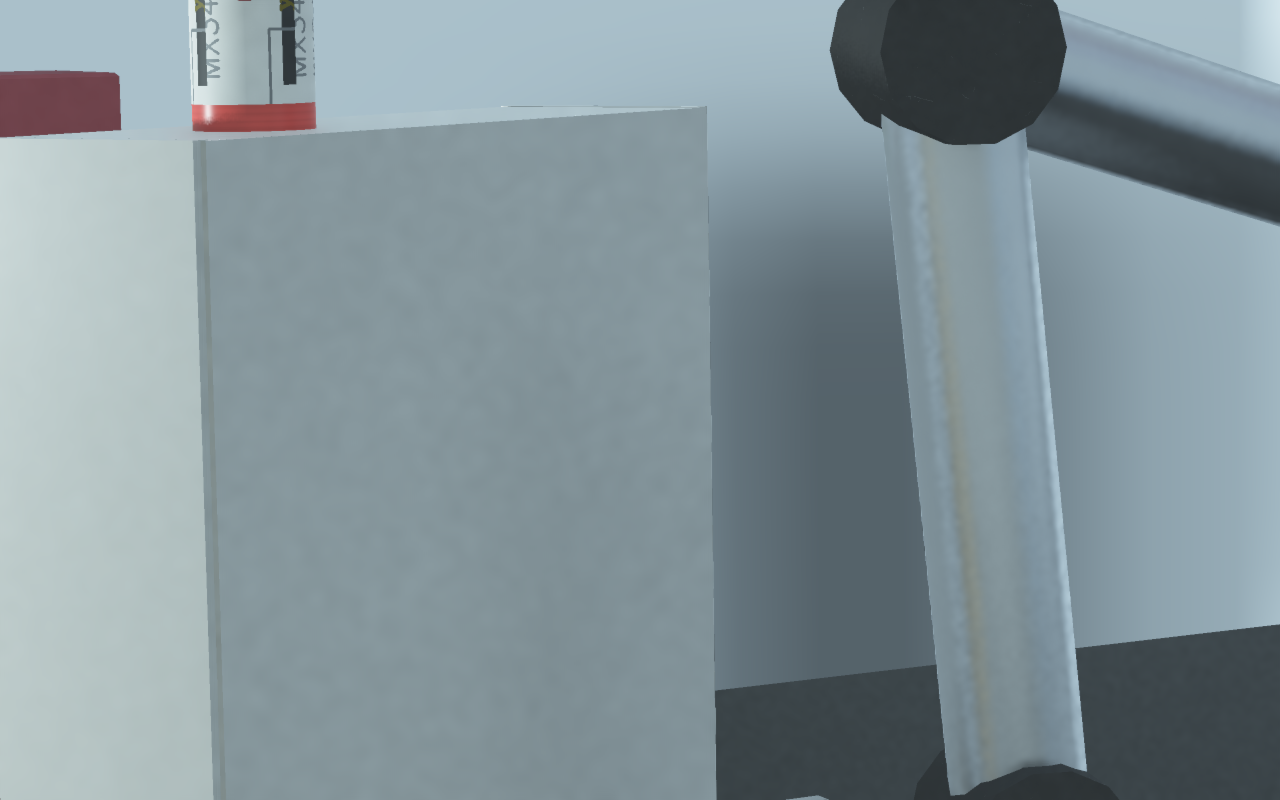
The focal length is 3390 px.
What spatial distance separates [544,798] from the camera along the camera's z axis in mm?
2055

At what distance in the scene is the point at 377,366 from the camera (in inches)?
74.44

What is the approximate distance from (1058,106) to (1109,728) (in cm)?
519.8

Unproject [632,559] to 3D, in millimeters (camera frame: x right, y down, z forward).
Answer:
(-5, 100, 2126)

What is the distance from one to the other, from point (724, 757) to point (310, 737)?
4.845 meters

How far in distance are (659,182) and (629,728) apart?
34.4cm

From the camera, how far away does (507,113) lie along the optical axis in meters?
2.116

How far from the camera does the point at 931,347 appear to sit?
1.778 m

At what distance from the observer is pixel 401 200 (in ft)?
6.240

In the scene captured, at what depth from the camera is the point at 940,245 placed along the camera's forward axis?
1.764 meters

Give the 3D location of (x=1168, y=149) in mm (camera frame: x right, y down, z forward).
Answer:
(286, -136, 1834)

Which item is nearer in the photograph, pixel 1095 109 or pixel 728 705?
pixel 1095 109

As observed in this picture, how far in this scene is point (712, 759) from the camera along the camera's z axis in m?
2.221

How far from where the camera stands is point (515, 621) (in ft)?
6.624

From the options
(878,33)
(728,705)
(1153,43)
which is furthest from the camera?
(728,705)

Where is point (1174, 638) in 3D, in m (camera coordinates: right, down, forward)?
(1.232, 0.550, 7.812)

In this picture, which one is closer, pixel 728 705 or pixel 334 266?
pixel 334 266

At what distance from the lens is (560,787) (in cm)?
206.9

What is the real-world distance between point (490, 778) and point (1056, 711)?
37.5 centimetres

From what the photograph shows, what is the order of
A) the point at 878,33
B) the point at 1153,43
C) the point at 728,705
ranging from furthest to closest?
the point at 728,705
the point at 1153,43
the point at 878,33

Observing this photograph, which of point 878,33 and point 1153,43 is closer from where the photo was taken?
point 878,33

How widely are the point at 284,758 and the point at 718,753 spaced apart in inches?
192.85

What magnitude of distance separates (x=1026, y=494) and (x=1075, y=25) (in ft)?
0.823
